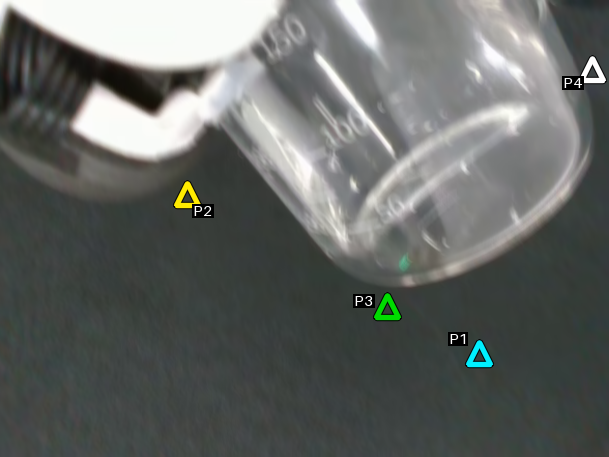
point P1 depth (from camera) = 0.276 meters
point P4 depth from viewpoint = 0.274 meters
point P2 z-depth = 0.257 meters
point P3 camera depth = 0.270 meters
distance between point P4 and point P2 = 0.180 meters
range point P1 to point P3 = 0.046 meters
